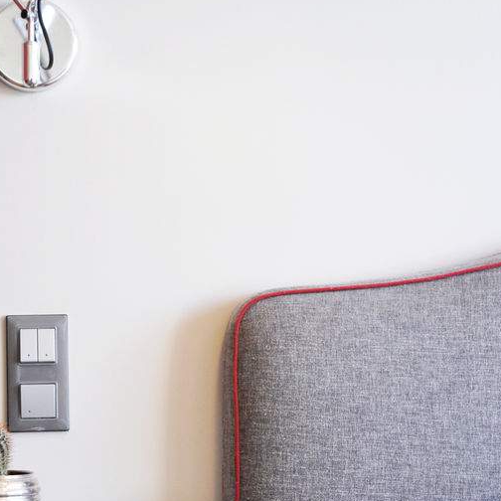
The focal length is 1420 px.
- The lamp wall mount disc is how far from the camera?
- about 1.91 meters
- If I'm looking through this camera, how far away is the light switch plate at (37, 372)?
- about 1.89 meters
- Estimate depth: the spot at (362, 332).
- about 1.83 meters
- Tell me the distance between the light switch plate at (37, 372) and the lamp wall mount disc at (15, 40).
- about 0.45 meters
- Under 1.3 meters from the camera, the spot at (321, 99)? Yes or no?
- no
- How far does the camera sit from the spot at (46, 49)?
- about 1.91 meters
